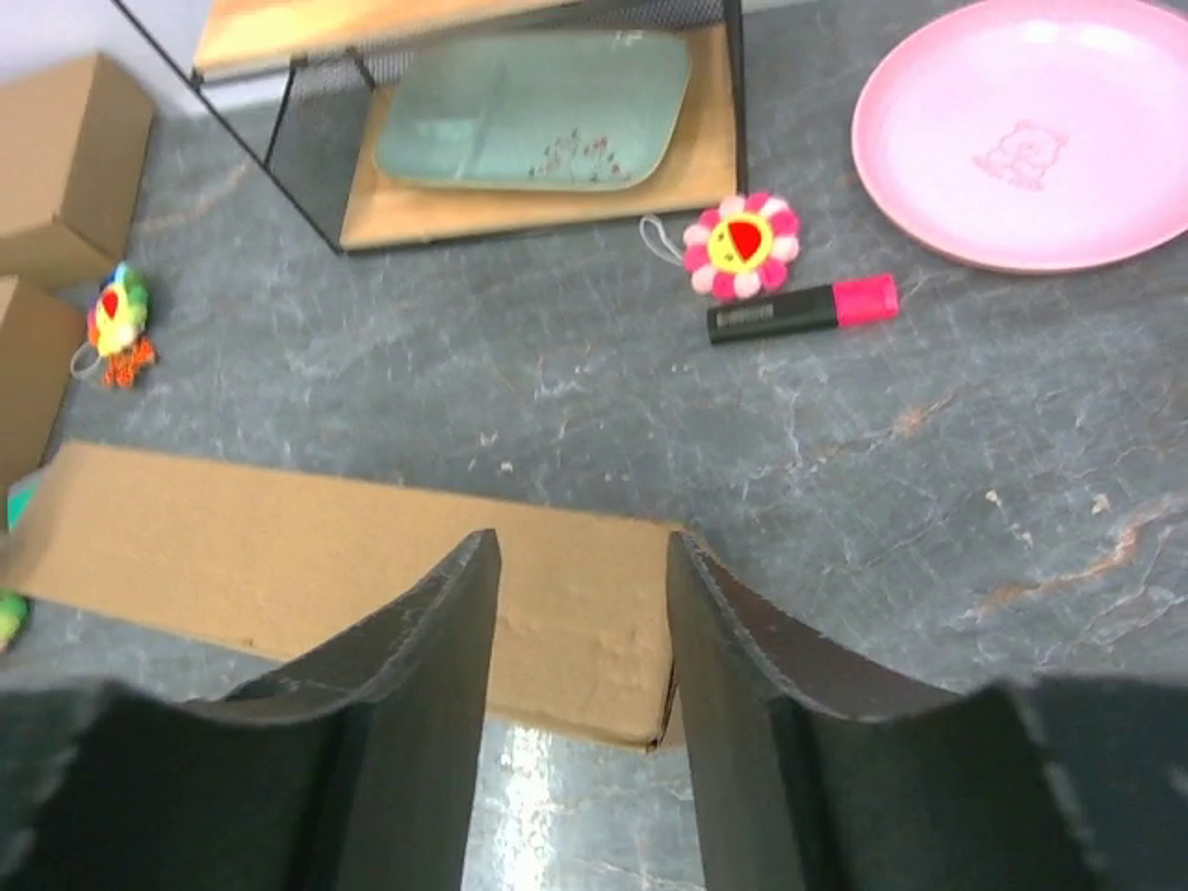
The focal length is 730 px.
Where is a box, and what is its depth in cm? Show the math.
Location: (77, 119)
Edges: (77, 60), (77, 283)
Size in the image = 283 - 60 = 223 px
Actual size ≈ 19.4 cm
Depth = focal length * actual size / size in the image = 730 * 19.4 / 223 = 63.5 cm
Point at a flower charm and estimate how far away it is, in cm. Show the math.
Location: (739, 249)
Edges: (685, 246), (799, 246)
Size in the image = 799 - 685 = 114 px
Actual size ≈ 6.9 cm
Depth = focal length * actual size / size in the image = 730 * 6.9 / 114 = 44.2 cm
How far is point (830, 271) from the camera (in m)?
0.434
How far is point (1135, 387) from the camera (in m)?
0.367
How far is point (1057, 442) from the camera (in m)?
0.367
